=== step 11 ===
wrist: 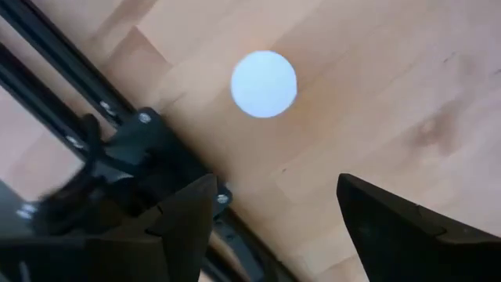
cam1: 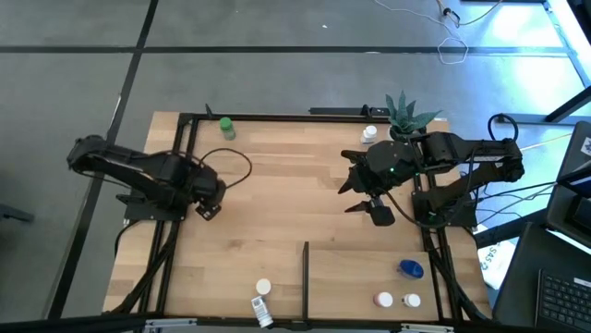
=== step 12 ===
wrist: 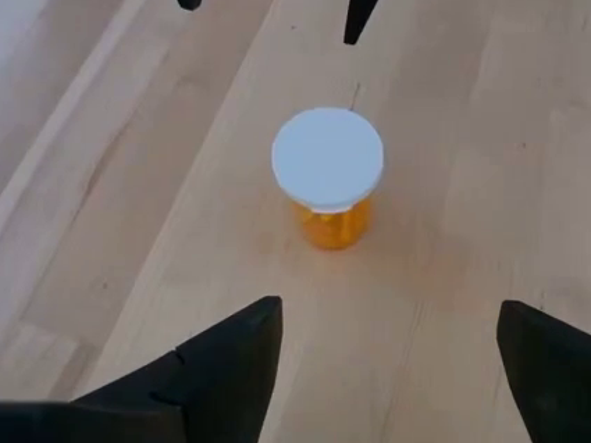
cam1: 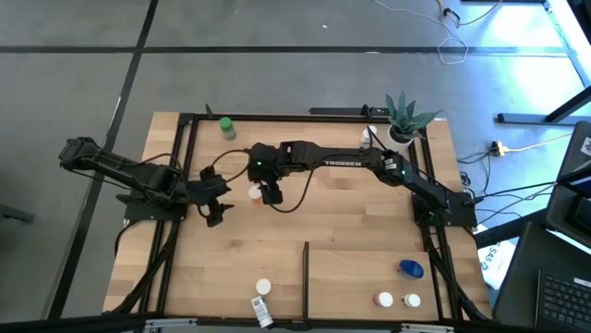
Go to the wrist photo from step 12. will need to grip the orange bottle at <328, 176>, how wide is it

0.041 metres

